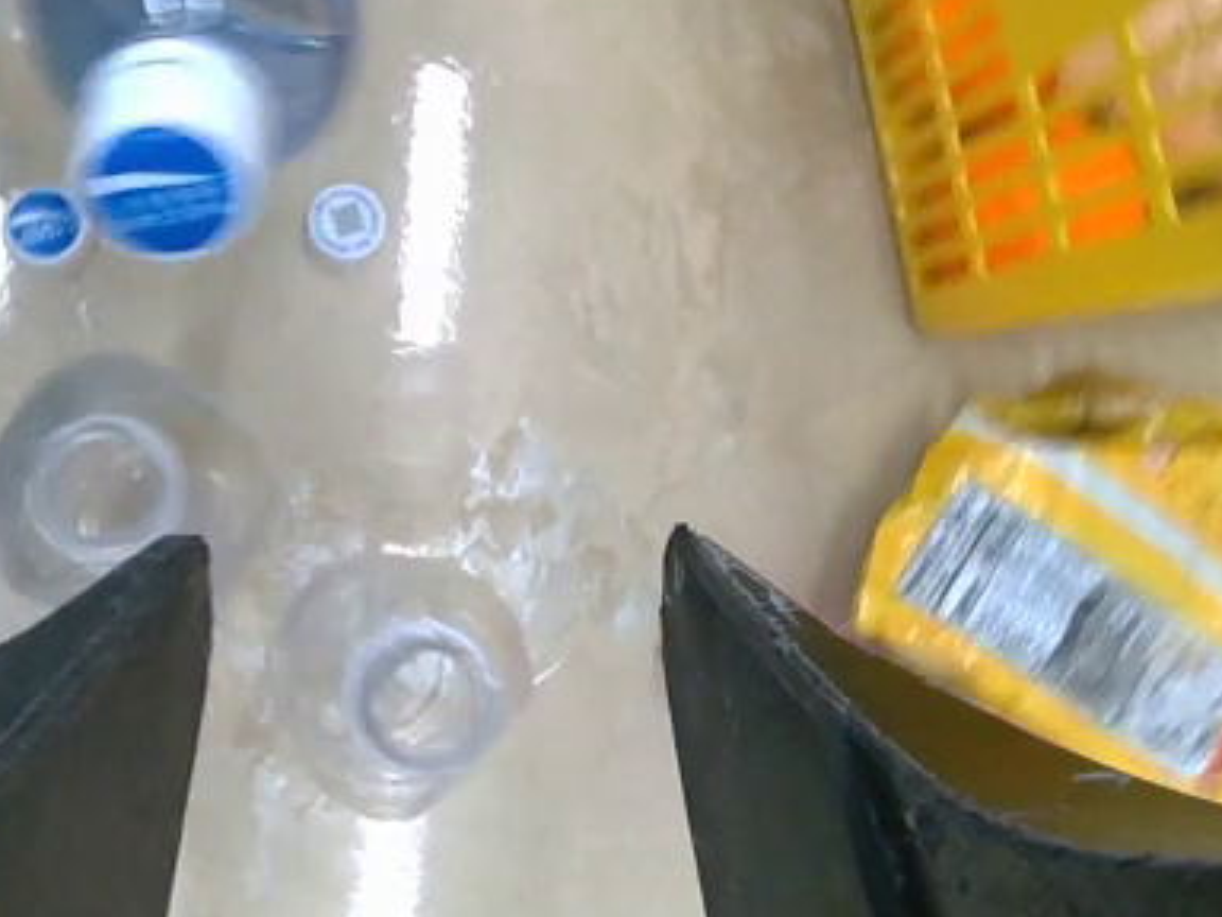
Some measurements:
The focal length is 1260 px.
As a diptych made by cutting this image in two, which panel shows the yellow snack packet near <1112, 565>, left or right?

right

Which side of the yellow snack packet near <1112, 565> needs a block so the cap near <173, 113> can't slide sideways into it, right or left, from the camera's view?

left

Judging sizes from this photo as if everything were the same distance away, would you overestimate or underestimate the size of the cap near <173, 113> relative to the yellow snack packet near <1112, 565>?

overestimate

